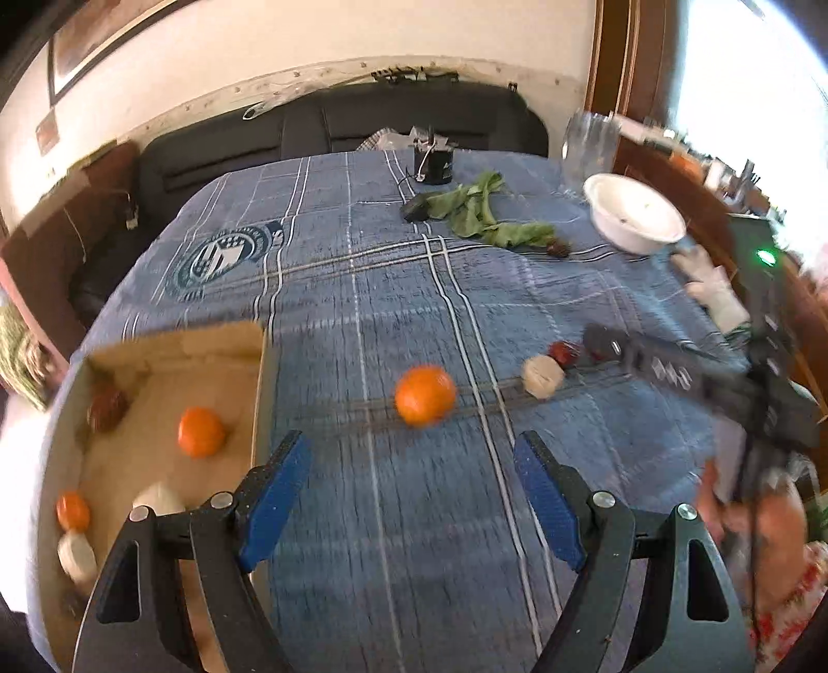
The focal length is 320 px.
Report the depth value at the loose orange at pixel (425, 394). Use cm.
Around 17.3 cm.
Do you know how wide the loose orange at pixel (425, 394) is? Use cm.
Looks like 3.6 cm.
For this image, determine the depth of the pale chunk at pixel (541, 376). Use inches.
7.7 in from the camera.
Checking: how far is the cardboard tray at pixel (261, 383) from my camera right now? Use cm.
The cardboard tray at pixel (261, 383) sits about 16.5 cm away.
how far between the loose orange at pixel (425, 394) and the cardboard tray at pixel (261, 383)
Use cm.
Estimated: 9.3 cm.
